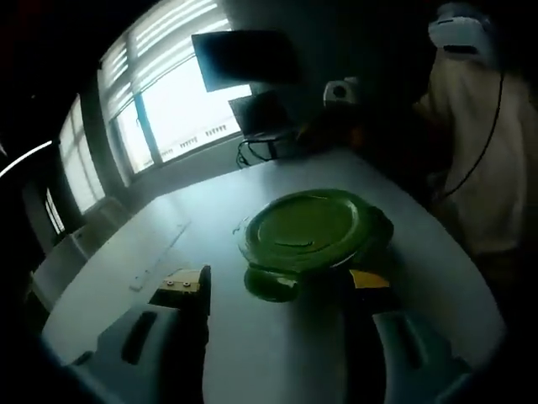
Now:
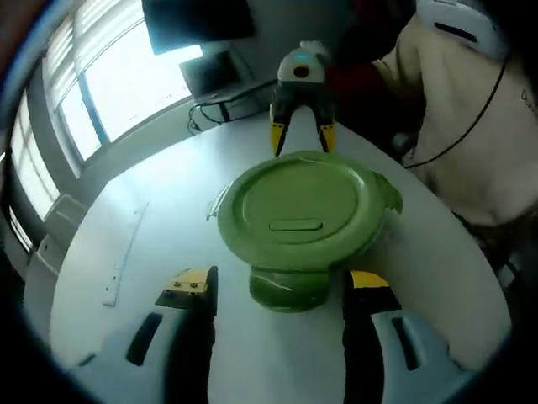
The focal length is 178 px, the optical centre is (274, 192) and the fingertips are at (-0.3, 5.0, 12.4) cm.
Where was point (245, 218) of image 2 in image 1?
[259, 236]
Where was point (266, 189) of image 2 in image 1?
[277, 216]
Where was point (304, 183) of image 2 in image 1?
[310, 213]
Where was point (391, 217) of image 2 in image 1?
[394, 247]
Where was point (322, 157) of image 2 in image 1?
[330, 194]
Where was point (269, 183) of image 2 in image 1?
[284, 213]
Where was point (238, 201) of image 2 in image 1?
[256, 224]
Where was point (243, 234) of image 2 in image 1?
[252, 245]
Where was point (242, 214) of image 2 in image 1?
[257, 233]
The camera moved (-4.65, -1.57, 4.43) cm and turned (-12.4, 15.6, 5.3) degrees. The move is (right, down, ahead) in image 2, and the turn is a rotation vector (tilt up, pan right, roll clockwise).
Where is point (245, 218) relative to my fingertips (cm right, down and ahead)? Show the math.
Same point in image 1: (259, 236)
Lens distortion: small
Corrected for the turn = (259, 236) rotated by (12.4, -15.6, -5.3) degrees = (212, 201)
Disparity in x = 212 − 245 = -33 px
Pixels from centre = 212 − 274 = -62 px
Depth = (focal length × move right − pixels from centre × move ahead) / disparity = (178 × (-4.65) − (-62) × 4.43) / (-33) = (-827.7 − (-274.66)) / (-33) = -553.04 / (-33) = 16.8 cm
Right of the camera = (x − centre x) × depth / focal length = (245 − 274) × 16.8 / 178 = -2.7 cm
Down from the camera = (y − centre y) × depth / focal length = (218 − 192) × 16.8 / 178 = 2.5 cm
Offset = (right, down, depth) − fingertips = (-2.7, 2.5, 16.8) − (-0.3, 5.0, 12.4) = (-2.4, -2.5, 4.4) cm
Would the fingertips close on that exact spot? no
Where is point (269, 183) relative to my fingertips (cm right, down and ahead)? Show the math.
Same point in image 1: (284, 213)
Lens distortion: small
Corrected for the turn = (284, 213) rotated by (12.4, -15.6, -5.3) degrees = (235, 175)
Disparity in x = 235 − 269 = -34 px
Pixels from centre = 235 − 274 = -39 px
Depth = (focal length × move right − pixels from centre × move ahead) / disparity = (178 × (-4.65) − (-39) × 4.43) / (-34) = (-827.7 − (-172.77)) / (-34) = -654.93 / (-34) = 19.3 cm
Right of the camera = (x − centre x) × depth / focal length = (269 − 274) × 19.3 / 178 = -0.5 cm
Down from the camera = (y − centre y) × depth / focal length = (183 − 192) × 19.3 / 178 = -1.0 cm
Offset = (right, down, depth) − fingertips = (-0.5, -1.0, 19.3) − (-0.3, 5.0, 12.4) = (-0.2, -6.0, 6.9) cm
Would the fingertips close on that exact spot? no
